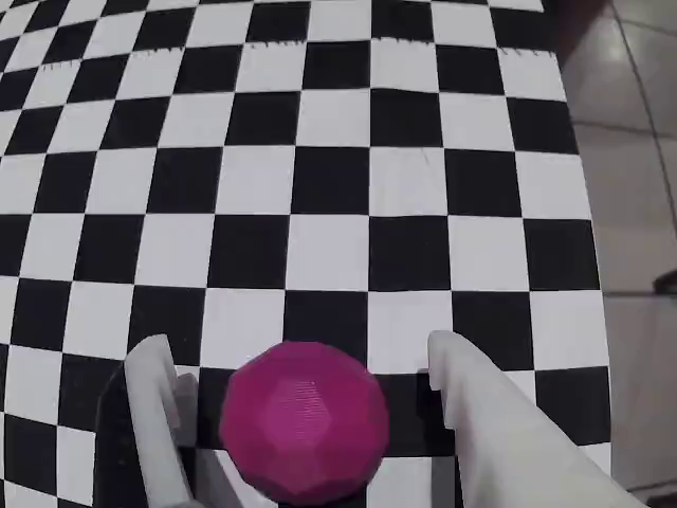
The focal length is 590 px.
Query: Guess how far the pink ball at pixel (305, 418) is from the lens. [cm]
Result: 9.6 centimetres.
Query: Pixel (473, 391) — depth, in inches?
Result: 3.7 inches.
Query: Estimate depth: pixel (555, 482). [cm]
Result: 6.9 centimetres.
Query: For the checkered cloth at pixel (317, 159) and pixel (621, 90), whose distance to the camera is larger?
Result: Pixel (621, 90).
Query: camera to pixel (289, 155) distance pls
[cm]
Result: 15.3 centimetres.
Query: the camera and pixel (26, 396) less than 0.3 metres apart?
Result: Yep.
